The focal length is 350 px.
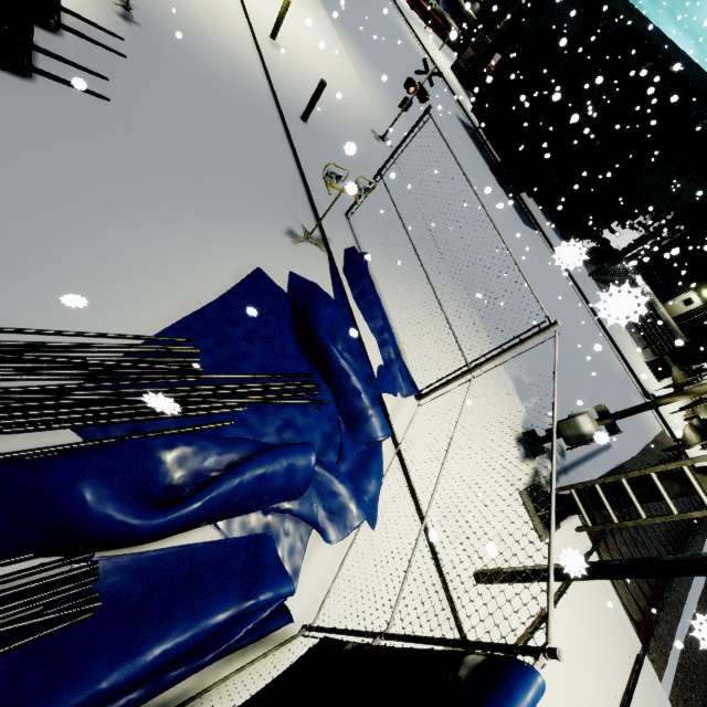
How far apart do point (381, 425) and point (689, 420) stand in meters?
25.9

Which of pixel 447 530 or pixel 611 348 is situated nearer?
pixel 447 530

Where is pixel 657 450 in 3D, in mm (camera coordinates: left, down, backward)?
(-14246, 4525, -16547)

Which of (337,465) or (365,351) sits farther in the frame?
(365,351)

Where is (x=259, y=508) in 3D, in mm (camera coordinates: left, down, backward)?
(1200, 1972, -4492)

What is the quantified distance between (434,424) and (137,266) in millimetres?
6029

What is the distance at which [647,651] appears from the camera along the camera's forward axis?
8.35 meters

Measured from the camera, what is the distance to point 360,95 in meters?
14.7

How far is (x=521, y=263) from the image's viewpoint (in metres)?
18.2

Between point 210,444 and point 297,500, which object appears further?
point 297,500

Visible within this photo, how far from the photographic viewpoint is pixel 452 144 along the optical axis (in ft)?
70.7

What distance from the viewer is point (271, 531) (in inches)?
179

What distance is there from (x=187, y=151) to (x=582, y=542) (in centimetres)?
1252

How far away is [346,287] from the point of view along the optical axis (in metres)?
7.82

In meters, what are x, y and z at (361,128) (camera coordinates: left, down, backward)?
(-0.31, -8.28, -13.02)

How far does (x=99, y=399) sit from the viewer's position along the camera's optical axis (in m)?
3.97

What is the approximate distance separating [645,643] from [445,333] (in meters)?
8.36

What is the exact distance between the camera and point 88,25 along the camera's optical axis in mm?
7137

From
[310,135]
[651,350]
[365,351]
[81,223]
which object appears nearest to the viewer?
[81,223]

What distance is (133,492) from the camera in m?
3.56

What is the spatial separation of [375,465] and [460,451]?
2.49 meters

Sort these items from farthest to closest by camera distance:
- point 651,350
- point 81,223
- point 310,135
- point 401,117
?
1. point 651,350
2. point 401,117
3. point 310,135
4. point 81,223

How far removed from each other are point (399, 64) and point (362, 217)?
20.6 metres
